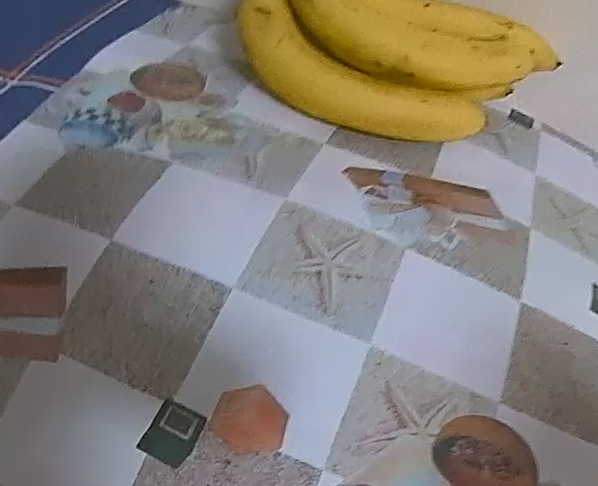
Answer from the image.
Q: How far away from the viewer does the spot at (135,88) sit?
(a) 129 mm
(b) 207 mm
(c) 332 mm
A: c
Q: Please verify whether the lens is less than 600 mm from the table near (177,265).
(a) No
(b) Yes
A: b
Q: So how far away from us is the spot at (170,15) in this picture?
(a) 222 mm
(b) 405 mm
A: b
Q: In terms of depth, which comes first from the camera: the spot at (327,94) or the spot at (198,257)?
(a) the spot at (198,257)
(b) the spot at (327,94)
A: a
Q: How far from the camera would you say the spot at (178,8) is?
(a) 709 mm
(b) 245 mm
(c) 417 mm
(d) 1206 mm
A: c
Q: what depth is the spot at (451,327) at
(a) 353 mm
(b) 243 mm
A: b
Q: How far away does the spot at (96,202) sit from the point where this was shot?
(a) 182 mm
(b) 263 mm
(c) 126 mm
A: b
